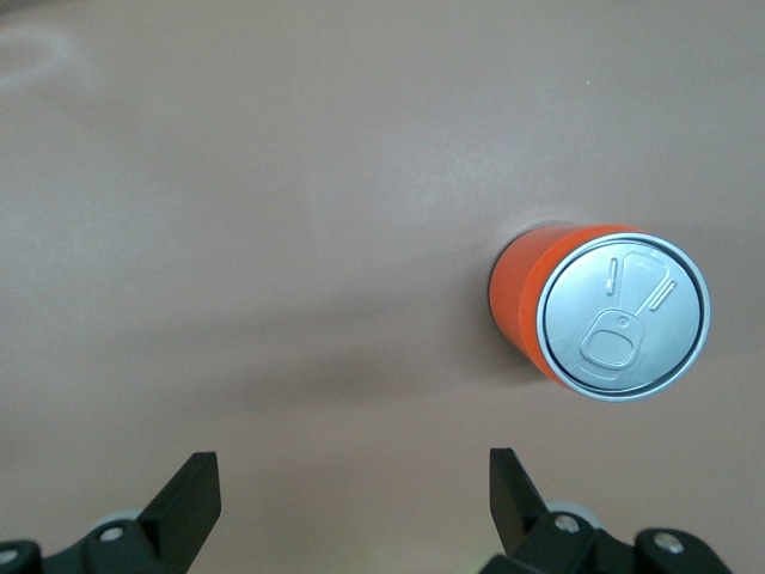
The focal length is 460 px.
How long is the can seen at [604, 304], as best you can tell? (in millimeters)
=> 244 mm
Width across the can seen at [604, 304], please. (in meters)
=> 0.165 m
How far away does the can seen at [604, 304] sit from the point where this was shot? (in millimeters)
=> 442 mm
